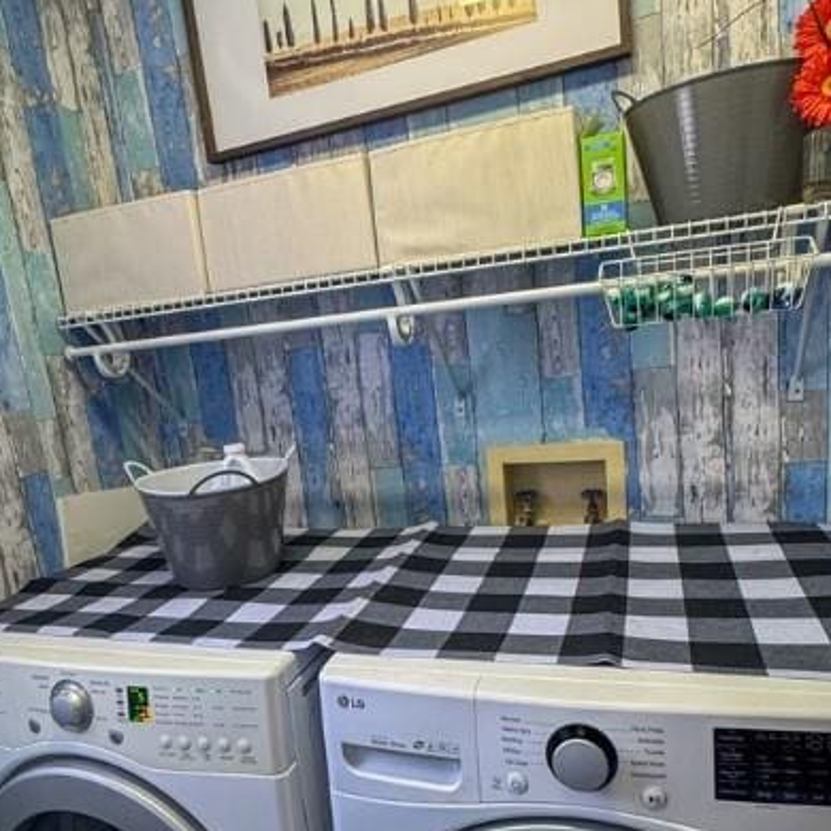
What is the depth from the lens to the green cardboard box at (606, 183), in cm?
118.1
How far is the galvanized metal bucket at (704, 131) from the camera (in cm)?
104.7
